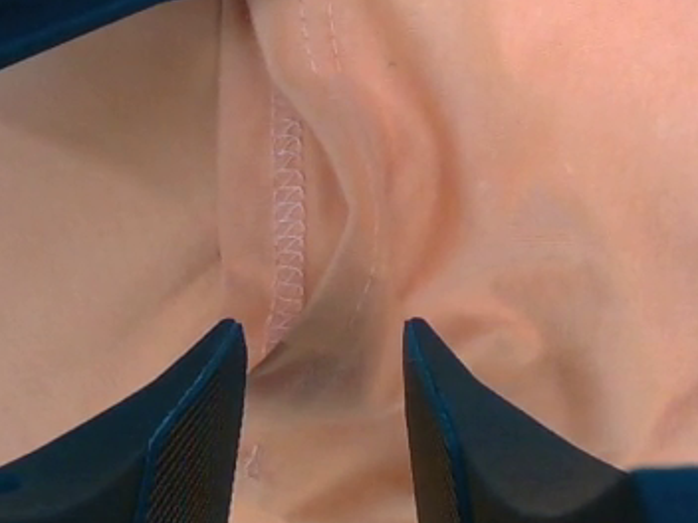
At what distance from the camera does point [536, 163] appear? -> Approx. 17.1 centimetres.
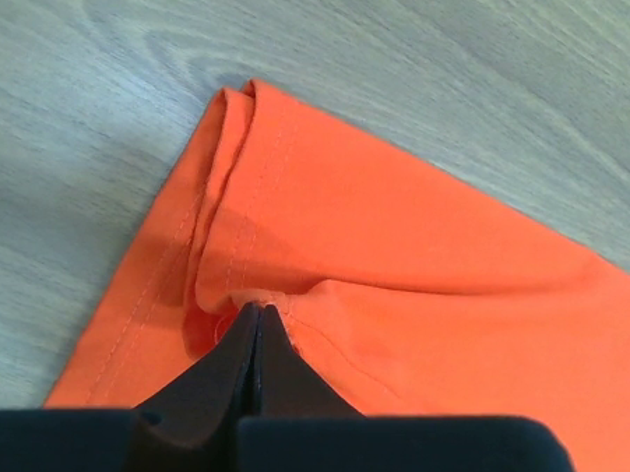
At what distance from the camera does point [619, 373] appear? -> Approx. 27.4 centimetres.
